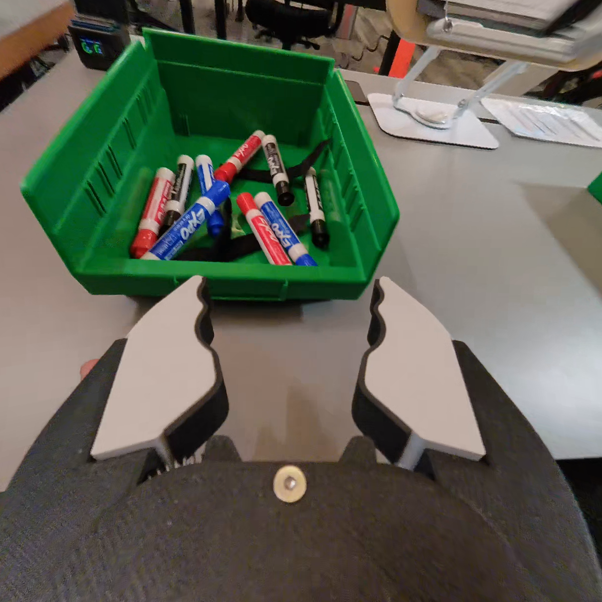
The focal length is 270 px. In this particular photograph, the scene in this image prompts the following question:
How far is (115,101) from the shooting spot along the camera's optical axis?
8.69 inches

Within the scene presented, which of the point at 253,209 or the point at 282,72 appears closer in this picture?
the point at 253,209

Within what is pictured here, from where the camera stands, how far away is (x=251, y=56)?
31.0 centimetres

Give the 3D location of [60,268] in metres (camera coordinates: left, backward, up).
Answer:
(0.206, -0.229, 0.029)

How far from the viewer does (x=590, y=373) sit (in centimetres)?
25.8

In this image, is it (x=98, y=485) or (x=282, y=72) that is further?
(x=282, y=72)

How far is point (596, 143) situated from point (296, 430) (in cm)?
83.5

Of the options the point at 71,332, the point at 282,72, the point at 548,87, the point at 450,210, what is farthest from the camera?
the point at 548,87

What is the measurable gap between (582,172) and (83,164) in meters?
0.731

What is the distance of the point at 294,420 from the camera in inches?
7.68

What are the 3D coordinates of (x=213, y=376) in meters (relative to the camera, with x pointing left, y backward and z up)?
(0.024, -0.075, -0.021)

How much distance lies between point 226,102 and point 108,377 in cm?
38.5

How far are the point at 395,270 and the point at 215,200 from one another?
0.194 metres

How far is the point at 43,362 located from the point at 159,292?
91 mm

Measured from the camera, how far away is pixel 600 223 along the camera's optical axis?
40.9cm

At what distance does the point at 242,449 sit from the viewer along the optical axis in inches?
7.09

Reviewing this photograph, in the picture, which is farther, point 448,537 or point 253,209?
point 253,209

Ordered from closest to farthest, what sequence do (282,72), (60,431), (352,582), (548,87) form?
1. (352,582)
2. (60,431)
3. (282,72)
4. (548,87)

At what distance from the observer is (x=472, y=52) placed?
1.226 feet

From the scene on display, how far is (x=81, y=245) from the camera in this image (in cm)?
17.7

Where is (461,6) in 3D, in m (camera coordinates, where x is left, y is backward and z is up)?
(-0.195, -0.334, 0.361)

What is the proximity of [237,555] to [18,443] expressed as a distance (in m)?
0.205

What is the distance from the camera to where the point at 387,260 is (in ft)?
0.979
